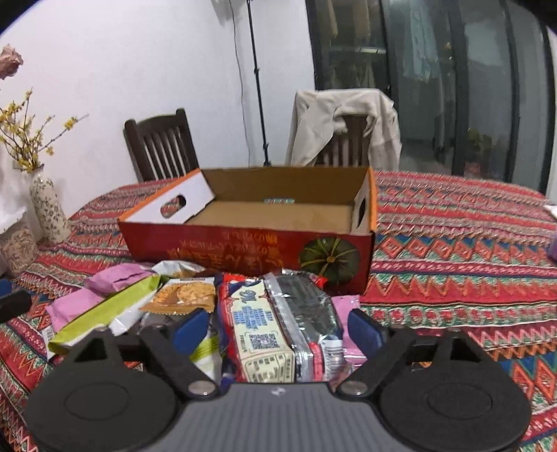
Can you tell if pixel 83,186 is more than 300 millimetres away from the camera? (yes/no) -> yes
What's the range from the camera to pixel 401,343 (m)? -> about 0.076 metres
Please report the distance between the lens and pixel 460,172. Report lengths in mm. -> about 1679 millimetres
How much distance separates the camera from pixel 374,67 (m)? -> about 1.528 metres
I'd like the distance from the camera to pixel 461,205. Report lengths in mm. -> about 406 millimetres
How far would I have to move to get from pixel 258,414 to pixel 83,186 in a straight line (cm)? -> about 87.6 centimetres
